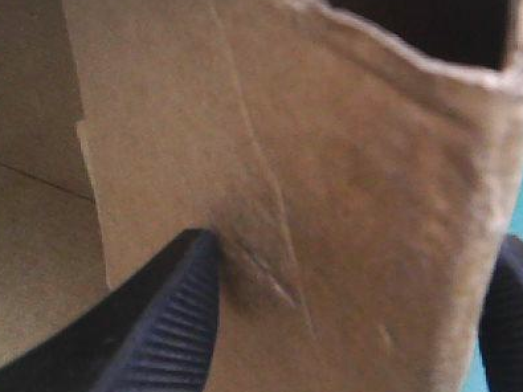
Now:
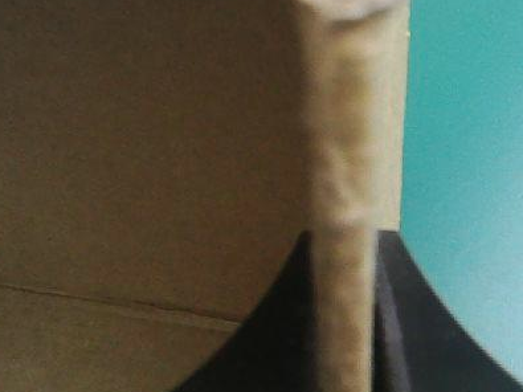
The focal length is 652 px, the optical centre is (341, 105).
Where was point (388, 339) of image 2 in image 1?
on the gripper
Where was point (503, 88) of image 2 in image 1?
out of view
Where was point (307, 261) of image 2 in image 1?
on the gripper
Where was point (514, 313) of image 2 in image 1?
out of view
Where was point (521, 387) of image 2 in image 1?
on the gripper
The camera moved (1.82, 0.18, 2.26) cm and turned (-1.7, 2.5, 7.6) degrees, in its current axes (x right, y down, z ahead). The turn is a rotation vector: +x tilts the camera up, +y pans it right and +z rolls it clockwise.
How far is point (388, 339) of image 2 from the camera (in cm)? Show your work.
In image 1: it moves with the camera, so can't triangulate
Estimated depth ≈ 8.3 cm
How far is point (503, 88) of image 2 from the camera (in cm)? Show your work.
In image 1: out of view, so can't triangulate
Estimated depth ≈ 27.8 cm
